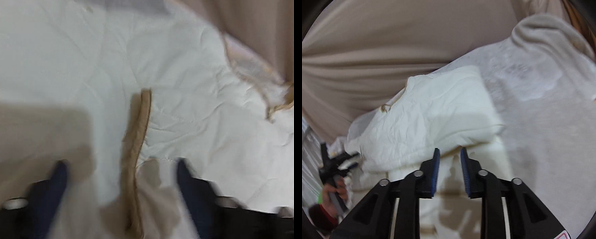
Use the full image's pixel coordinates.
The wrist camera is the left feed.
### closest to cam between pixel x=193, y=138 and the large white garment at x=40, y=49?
large white garment at x=40, y=49

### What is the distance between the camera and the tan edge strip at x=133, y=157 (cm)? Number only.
16.7

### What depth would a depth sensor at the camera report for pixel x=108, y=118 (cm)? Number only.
17.4

